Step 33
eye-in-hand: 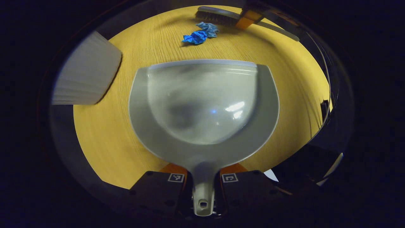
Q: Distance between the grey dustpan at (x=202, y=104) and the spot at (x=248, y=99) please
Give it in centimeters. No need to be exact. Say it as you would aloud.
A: Seven centimetres
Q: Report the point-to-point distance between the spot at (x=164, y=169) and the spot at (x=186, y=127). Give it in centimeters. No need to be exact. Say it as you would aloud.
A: Seven centimetres
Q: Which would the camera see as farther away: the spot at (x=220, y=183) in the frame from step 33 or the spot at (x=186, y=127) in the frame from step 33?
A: The spot at (x=186, y=127) in the frame from step 33
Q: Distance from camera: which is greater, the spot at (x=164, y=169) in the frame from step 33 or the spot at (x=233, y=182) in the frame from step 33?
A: The spot at (x=164, y=169) in the frame from step 33
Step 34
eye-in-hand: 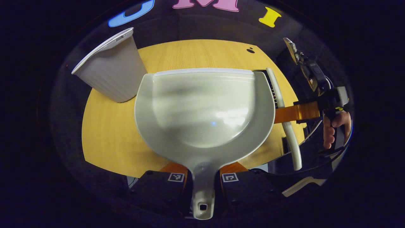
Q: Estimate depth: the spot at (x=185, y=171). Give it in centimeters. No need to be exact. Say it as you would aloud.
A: Eight centimetres
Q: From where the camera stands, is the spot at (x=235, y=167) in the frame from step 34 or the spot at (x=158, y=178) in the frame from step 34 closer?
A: The spot at (x=158, y=178) in the frame from step 34
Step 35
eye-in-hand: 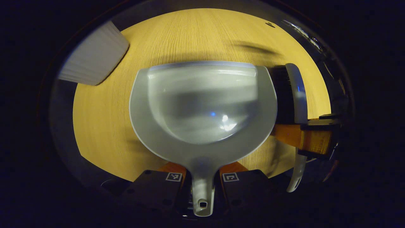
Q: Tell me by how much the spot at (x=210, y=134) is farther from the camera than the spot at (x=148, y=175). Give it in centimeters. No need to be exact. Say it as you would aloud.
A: Seven centimetres
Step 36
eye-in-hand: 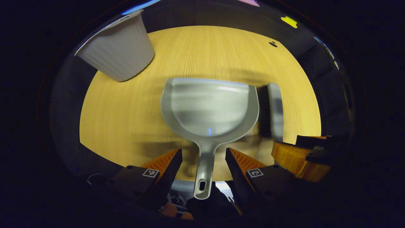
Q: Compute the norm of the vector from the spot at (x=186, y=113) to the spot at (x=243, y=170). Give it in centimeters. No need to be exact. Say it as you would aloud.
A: Twelve centimetres
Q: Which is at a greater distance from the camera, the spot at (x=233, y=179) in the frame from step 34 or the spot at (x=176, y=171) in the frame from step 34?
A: The spot at (x=176, y=171) in the frame from step 34
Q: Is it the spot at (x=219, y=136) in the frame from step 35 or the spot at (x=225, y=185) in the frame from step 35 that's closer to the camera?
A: The spot at (x=225, y=185) in the frame from step 35
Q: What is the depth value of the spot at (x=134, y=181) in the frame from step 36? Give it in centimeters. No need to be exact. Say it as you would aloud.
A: Five centimetres
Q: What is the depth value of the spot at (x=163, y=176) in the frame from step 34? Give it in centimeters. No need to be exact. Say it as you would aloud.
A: Seven centimetres
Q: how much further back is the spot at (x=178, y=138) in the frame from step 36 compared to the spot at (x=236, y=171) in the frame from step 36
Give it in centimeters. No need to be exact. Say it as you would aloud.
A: Eight centimetres
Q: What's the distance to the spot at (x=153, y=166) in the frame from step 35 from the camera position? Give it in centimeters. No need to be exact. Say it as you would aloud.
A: Fourteen centimetres
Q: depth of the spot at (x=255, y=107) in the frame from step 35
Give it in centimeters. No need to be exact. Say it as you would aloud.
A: Thirteen centimetres
